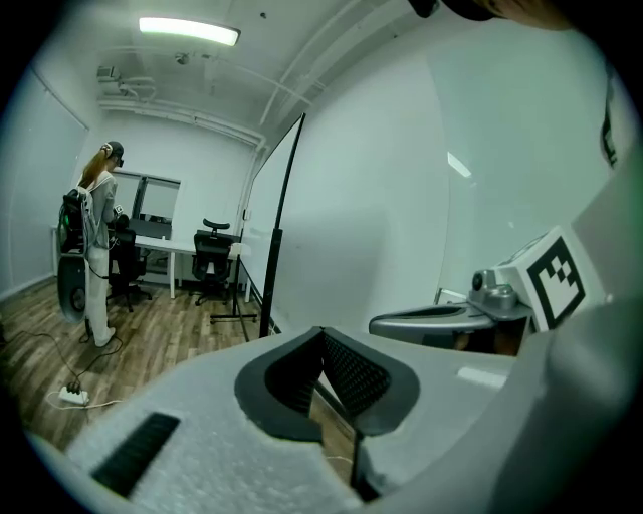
From the lens, the spot at [318, 252] is about one hundred twenty-one centimetres away.
From where the picture was taken, the spot at [406, 276] is about sixty-six centimetres away.
Comparing the spot at [258, 313] with the spot at [331, 309], the nearer to the camera is the spot at [331, 309].
From the lens, the spot at [456, 180] is about forty-six centimetres away.
The range from the camera to the spot at [359, 160] is ninety-eight centimetres.
The spot at [195, 337] sits one hundred sixteen centimetres from the camera.
